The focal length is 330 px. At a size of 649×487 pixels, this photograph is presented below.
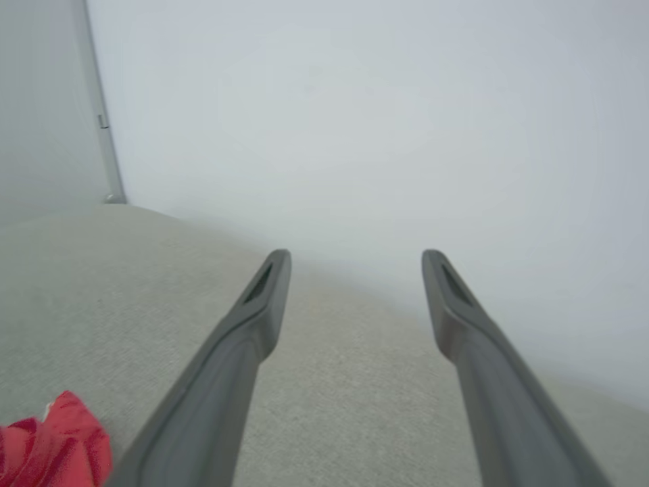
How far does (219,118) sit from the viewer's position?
0.71 m

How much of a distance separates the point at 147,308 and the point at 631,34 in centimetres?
63.0

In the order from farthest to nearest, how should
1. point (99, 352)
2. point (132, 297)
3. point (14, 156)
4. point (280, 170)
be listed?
point (14, 156) > point (280, 170) > point (132, 297) > point (99, 352)

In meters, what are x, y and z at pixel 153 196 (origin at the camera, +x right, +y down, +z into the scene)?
(-0.471, -0.132, 0.951)

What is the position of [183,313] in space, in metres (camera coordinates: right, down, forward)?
(-0.160, 0.079, 0.393)

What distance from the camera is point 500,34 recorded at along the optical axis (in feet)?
1.29

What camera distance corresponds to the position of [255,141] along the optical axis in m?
0.67

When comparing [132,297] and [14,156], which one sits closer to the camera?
[132,297]

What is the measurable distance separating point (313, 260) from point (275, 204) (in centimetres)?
14.0

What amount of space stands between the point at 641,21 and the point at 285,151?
53.4 cm

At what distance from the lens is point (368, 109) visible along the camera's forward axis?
52.3 centimetres

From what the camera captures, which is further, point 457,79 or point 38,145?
point 38,145

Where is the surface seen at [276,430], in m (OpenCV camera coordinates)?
(-0.039, 0.151, 0.272)

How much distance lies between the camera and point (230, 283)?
459 mm

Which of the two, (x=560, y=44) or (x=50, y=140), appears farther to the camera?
(x=50, y=140)

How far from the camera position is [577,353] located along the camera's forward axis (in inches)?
18.61

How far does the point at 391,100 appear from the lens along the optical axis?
498 millimetres

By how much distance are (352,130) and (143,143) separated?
62.0 centimetres

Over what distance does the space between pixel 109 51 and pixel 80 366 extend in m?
0.83

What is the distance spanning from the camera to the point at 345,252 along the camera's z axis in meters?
0.64

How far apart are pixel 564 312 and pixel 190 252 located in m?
0.57

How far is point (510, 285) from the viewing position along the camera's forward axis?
495 mm

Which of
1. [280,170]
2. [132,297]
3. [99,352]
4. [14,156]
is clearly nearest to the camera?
[99,352]
